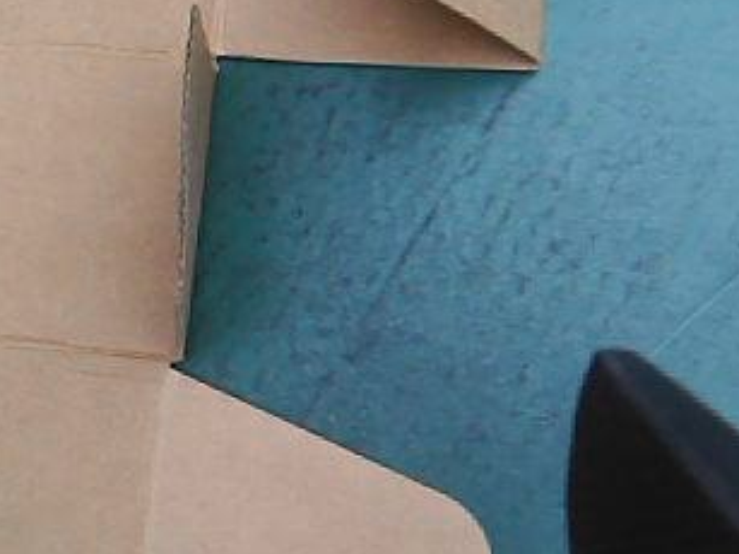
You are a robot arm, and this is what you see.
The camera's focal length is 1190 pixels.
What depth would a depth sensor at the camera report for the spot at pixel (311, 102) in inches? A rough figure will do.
15
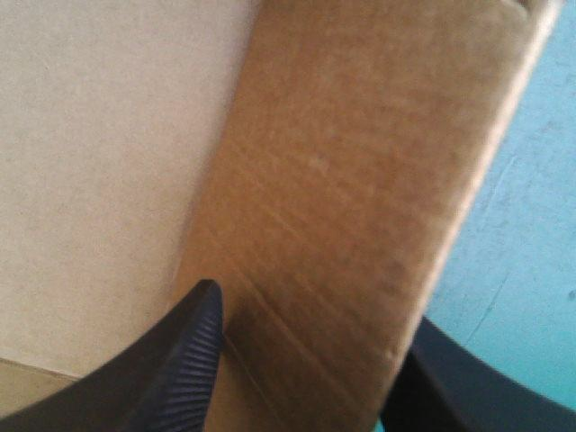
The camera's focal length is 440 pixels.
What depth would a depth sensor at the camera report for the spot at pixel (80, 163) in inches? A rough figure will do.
7
